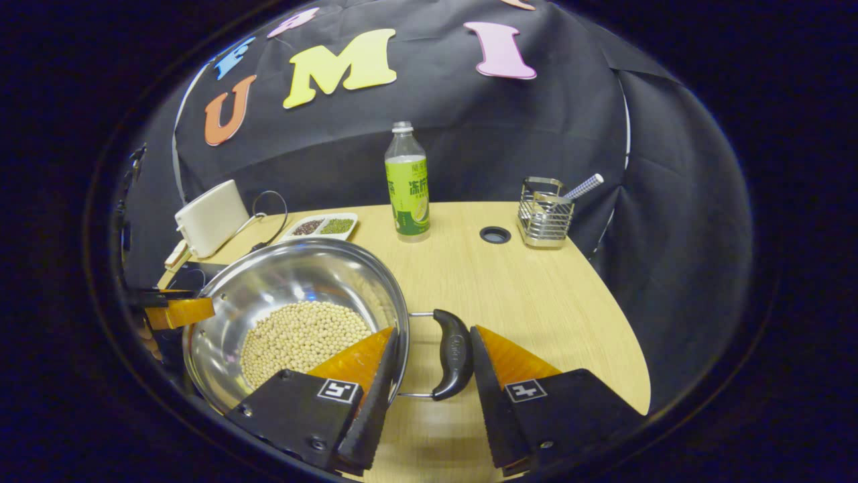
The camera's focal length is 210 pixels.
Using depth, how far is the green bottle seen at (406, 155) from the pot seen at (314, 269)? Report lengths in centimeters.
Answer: 21.3 cm
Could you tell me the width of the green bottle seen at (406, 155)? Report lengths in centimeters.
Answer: 5.9 cm
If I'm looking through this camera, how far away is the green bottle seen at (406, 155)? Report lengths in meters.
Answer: 0.279 m
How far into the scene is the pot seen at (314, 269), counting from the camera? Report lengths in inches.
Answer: 9.1 in
